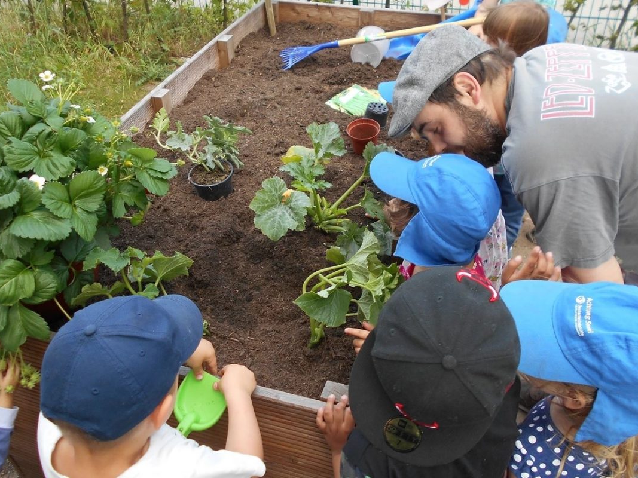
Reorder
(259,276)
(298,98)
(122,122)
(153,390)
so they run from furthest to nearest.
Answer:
(298,98)
(122,122)
(259,276)
(153,390)

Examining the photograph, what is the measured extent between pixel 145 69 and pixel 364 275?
3.64 m

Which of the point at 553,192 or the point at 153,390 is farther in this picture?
the point at 553,192

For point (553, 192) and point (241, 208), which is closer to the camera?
point (553, 192)

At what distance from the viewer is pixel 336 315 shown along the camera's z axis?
1692mm

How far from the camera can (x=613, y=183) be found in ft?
4.44

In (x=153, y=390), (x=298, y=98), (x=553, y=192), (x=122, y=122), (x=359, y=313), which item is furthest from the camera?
(x=298, y=98)

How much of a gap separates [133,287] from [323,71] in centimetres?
240

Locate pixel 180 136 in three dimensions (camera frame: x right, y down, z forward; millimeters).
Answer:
(-711, -528, 2616)

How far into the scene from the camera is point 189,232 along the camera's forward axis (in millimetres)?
2435

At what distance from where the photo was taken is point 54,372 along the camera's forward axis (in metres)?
1.07

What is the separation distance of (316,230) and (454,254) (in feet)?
3.28

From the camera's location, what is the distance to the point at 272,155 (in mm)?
2935

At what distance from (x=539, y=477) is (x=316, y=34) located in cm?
387

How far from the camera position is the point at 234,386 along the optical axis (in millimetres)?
1522

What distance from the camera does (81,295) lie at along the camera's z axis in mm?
1710

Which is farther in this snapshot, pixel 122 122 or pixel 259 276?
pixel 122 122

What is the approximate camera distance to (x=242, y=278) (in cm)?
224

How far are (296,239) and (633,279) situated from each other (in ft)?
4.92

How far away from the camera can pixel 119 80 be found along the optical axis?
175 inches

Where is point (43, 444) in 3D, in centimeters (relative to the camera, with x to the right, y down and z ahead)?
(-69, 51, 127)

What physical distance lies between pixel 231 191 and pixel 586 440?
1978mm

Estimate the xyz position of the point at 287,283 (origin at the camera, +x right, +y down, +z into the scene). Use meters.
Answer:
(-0.14, 0.20, 2.23)
